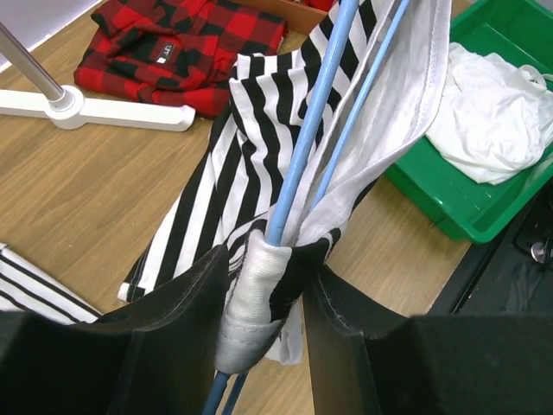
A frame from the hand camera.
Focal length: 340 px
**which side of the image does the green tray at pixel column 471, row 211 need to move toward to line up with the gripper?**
left

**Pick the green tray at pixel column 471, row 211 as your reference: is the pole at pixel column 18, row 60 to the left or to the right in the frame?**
left

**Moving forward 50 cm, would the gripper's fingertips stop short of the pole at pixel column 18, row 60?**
no

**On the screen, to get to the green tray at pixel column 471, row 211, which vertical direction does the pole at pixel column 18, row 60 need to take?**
down

